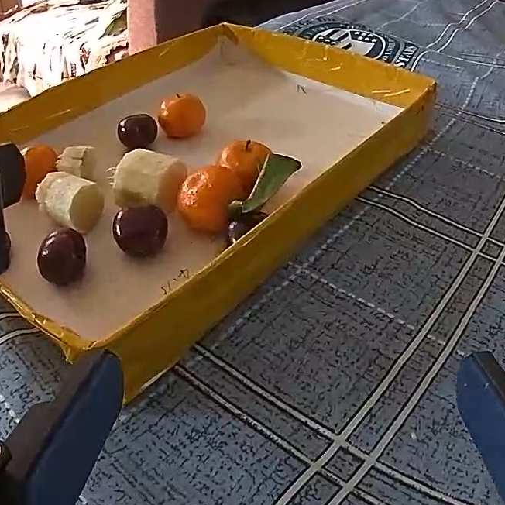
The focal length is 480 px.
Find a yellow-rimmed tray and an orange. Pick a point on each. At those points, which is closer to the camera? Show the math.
Yellow-rimmed tray: pixel (328, 107), depth ≈ 38.8 cm
Orange: pixel (211, 187), depth ≈ 25.0 cm
Compare the depths: 25.0 < 38.8
Answer: orange
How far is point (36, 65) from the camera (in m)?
1.916
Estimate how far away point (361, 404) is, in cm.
18.8
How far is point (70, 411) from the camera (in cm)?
8.2
